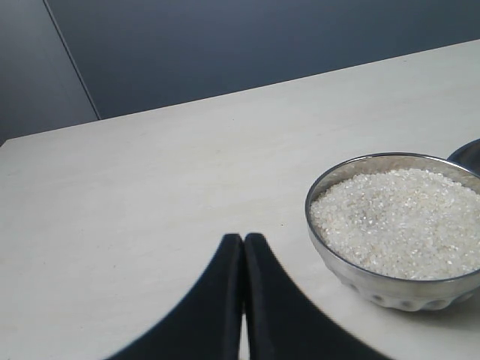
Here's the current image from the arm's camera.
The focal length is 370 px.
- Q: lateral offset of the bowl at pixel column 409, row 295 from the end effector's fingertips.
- Right 0.102 m
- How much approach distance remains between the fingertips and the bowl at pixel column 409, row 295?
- 0.084 m
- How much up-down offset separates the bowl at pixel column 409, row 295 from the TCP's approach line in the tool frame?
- Down 0.084 m
